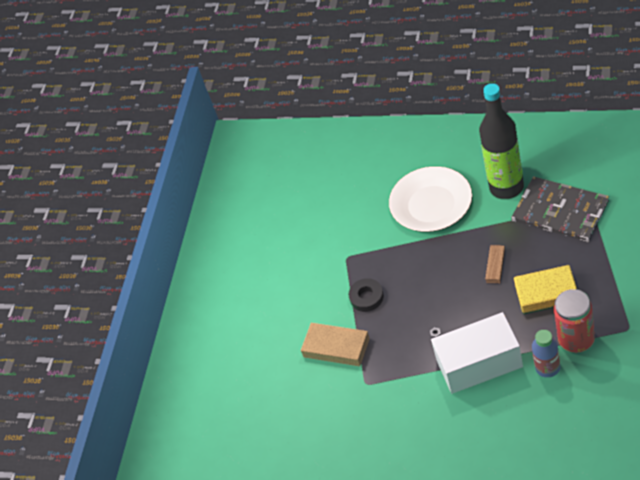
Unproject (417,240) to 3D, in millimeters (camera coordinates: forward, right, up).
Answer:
(2780, 208, -1)

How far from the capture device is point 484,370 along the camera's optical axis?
8.210 ft

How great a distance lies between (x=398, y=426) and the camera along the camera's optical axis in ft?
8.241

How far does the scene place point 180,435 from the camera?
2605 mm

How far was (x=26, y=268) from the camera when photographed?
388.2 cm

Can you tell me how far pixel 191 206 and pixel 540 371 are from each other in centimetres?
91.8

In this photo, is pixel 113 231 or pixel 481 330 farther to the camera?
pixel 113 231

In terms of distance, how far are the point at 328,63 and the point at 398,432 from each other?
1.893 metres

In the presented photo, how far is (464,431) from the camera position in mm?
2475

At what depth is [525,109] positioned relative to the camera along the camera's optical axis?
3.850 metres

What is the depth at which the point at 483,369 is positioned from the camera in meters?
2.499

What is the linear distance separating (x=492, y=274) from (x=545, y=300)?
0.136 metres

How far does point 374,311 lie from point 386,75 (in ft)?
4.998

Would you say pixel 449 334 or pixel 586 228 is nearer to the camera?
pixel 449 334

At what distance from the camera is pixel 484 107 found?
3889 millimetres

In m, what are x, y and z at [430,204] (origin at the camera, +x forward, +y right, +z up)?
(2.827, 0.240, 0.077)

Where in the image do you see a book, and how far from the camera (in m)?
[560, 208], 2.735 m

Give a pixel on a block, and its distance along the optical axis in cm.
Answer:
(495, 264), 267.8 cm

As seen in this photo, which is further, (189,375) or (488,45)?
(488,45)
